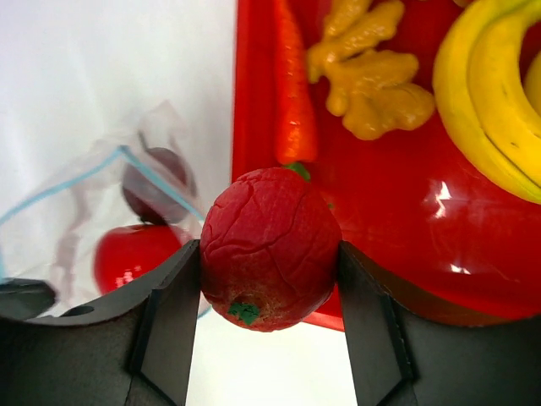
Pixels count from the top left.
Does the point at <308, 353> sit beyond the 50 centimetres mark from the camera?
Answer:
No.
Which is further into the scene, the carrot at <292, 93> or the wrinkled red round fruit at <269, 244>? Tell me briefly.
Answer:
The carrot is more distant.
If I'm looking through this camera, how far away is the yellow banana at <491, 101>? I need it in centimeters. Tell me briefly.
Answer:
Depth: 20.0 centimetres.
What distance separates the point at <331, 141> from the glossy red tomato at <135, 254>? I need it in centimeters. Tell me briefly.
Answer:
About 19.5 centimetres, straight-line.
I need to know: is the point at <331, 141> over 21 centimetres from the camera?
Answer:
Yes.
